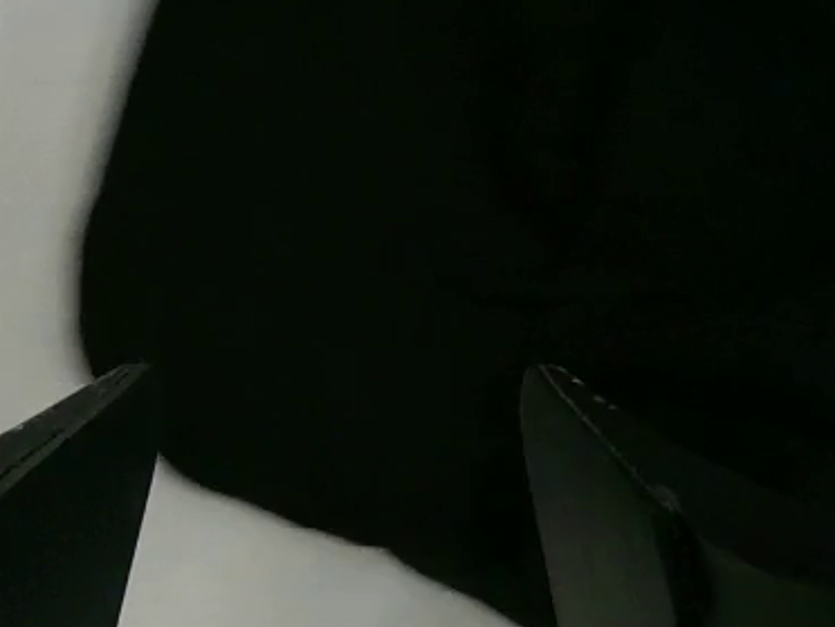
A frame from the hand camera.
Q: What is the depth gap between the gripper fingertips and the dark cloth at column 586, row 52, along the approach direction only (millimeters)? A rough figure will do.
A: 169 mm ahead.
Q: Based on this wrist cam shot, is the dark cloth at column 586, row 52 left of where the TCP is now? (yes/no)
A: No.
